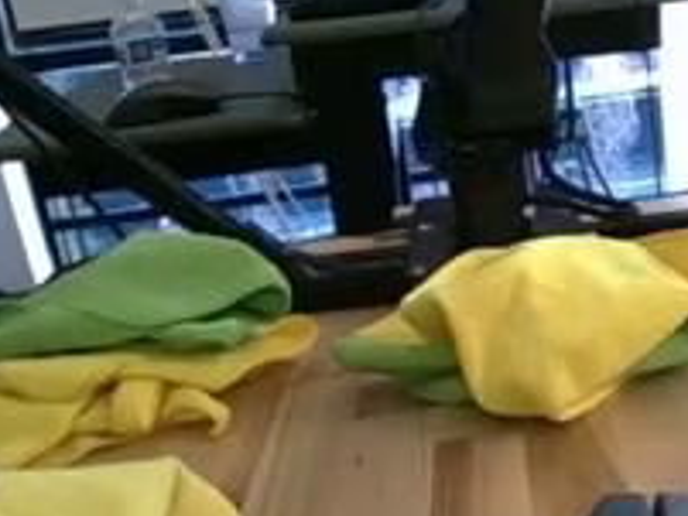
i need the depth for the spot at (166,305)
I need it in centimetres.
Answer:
64 cm
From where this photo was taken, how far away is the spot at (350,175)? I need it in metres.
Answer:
1.24 m
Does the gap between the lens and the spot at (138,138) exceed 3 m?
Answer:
no
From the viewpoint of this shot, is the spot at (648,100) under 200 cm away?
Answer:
no
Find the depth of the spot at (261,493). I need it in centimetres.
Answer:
53 cm
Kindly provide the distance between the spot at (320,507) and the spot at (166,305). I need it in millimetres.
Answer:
177 mm
